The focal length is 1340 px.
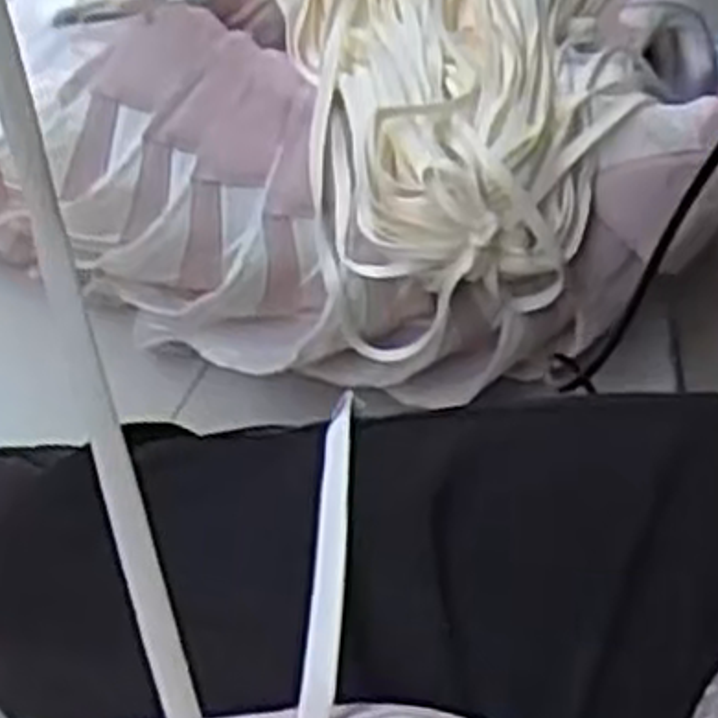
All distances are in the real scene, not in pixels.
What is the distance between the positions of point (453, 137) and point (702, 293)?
0.913 feet

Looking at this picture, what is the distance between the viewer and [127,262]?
29.44 inches

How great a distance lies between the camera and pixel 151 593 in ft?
0.992

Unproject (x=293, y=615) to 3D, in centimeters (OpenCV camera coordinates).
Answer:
(-1.9, 7.5, 39.1)

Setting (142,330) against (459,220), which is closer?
(459,220)

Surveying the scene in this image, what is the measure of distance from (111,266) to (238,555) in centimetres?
37.9

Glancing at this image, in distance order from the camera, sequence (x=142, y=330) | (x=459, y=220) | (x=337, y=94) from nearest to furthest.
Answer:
(x=459, y=220) → (x=337, y=94) → (x=142, y=330)

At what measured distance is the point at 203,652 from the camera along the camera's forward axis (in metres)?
0.388

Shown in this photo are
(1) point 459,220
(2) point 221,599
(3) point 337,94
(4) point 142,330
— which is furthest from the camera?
(4) point 142,330

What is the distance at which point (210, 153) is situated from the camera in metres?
0.711

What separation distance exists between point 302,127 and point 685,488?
0.372m

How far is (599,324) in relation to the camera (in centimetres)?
74.4

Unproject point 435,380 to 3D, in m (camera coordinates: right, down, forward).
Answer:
(0.043, 0.012, 0.758)

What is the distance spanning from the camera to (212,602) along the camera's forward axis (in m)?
0.391

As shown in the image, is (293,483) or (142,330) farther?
(142,330)

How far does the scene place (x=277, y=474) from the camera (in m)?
0.429

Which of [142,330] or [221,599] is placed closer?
[221,599]

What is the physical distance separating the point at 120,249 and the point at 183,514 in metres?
0.344

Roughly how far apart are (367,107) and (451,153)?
2.50 inches

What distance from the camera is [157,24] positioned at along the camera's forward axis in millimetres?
748

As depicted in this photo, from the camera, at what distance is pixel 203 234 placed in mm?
718

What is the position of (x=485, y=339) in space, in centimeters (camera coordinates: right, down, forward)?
(7.1, -1.1, 74.8)

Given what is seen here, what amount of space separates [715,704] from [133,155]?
1.551 feet
